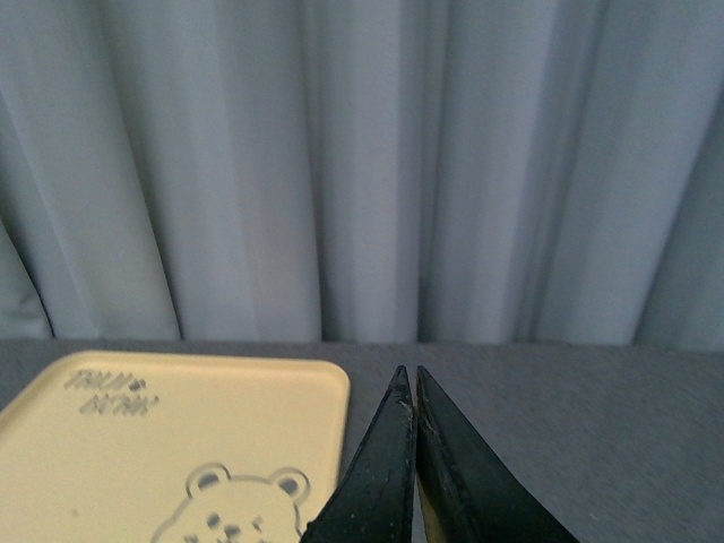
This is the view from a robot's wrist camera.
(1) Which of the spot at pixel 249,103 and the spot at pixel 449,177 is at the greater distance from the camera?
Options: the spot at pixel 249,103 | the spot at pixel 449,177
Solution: the spot at pixel 449,177
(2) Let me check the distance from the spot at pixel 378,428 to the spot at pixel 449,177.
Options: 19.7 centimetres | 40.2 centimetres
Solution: 40.2 centimetres
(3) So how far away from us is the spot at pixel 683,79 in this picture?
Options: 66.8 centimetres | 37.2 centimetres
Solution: 37.2 centimetres
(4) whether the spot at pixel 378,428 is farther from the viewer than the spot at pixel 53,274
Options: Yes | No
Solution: No
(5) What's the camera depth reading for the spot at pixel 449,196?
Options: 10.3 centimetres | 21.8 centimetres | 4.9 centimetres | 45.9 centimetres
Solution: 45.9 centimetres
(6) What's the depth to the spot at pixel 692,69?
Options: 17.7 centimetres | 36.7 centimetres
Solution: 36.7 centimetres
